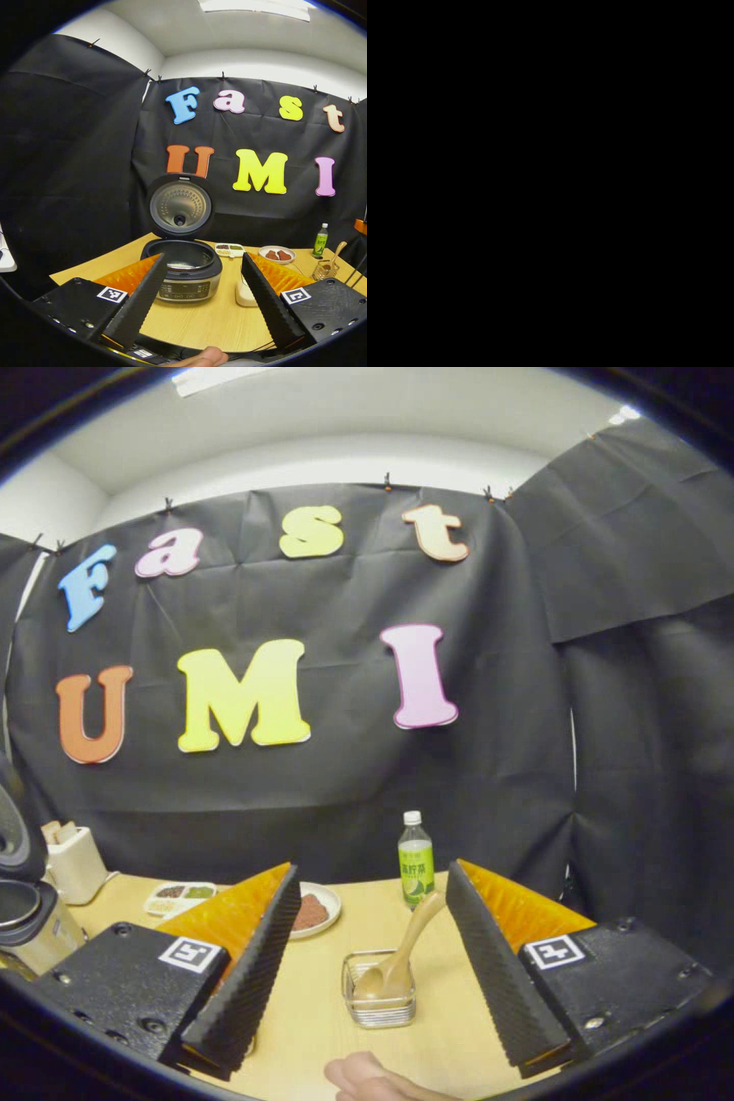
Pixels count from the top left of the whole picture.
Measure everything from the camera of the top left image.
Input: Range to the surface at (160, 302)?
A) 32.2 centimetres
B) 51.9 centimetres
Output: A) 32.2 centimetres
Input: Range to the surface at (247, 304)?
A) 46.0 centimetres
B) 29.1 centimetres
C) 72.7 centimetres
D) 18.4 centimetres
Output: B) 29.1 centimetres
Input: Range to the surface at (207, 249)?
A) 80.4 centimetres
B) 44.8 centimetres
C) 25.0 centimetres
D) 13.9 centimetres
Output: B) 44.8 centimetres
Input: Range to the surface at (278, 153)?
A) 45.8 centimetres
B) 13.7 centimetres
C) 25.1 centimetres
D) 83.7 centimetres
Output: D) 83.7 centimetres
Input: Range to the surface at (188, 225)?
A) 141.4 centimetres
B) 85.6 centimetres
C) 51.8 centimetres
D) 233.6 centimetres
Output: C) 51.8 centimetres
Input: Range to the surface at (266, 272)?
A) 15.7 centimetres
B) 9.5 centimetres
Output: B) 9.5 centimetres
